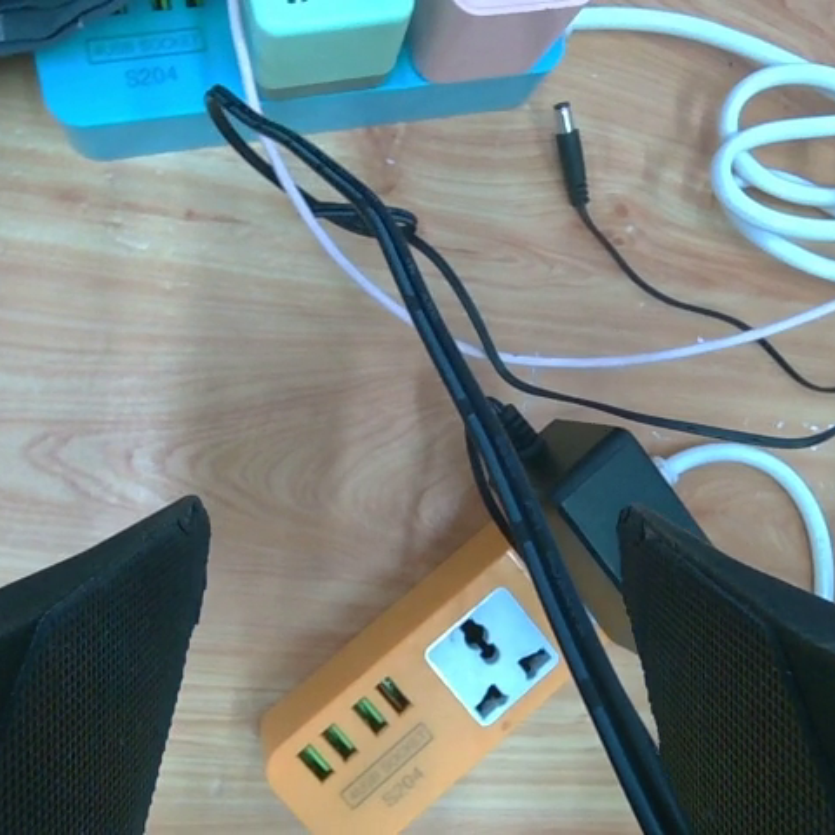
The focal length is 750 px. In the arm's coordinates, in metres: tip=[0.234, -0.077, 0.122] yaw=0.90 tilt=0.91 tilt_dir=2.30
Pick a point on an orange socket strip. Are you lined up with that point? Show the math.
Orange socket strip: at (432, 686)
Spot straight below the gripper: (341, 484)
Error right in the picture ≈ 0.026 m
Error up in the picture ≈ -0.061 m
Picture right, in the arm's axes = (cos(yaw), sin(yaw)) = (cos(0.90), sin(0.90)) = (0.622, 0.783)
Picture up, in the arm's axes = (-sin(yaw), cos(yaw)) = (-0.783, 0.622)
Move = error right × picture right + error up × picture up = 0.026 × (0.622, 0.783) + (-0.061) × (-0.783, 0.622) = (0.064, -0.018) m
Target = tip + move = (0.234, -0.077) + (0.064, -0.018) = (0.298, -0.095) m
Distance to move = √(0.064² + (-0.018)²) = 0.066 m
Lined up (within 0.02 m)? 0.066 ≥ 0.02, so no
